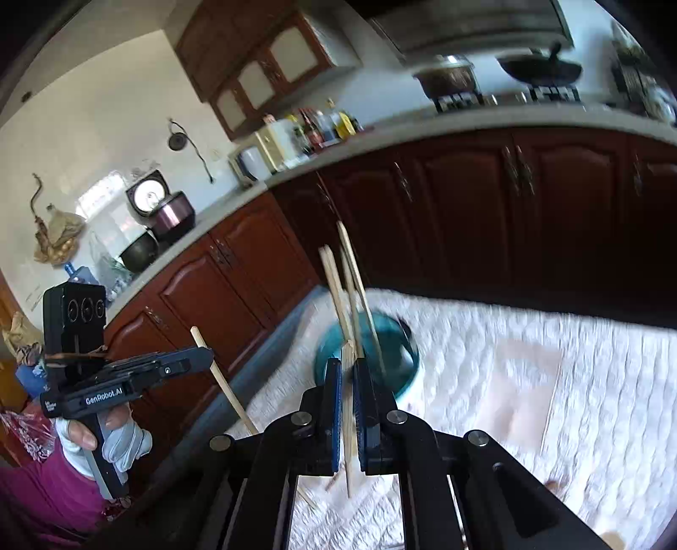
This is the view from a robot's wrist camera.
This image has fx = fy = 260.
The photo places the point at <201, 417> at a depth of 117.5 cm.
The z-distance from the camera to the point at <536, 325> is 27.8 cm.
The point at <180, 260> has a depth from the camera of 101.9 cm.
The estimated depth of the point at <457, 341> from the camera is 35.0 cm.
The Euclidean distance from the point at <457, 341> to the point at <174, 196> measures 131.1 cm.
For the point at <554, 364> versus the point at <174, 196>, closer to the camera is the point at <554, 364>.
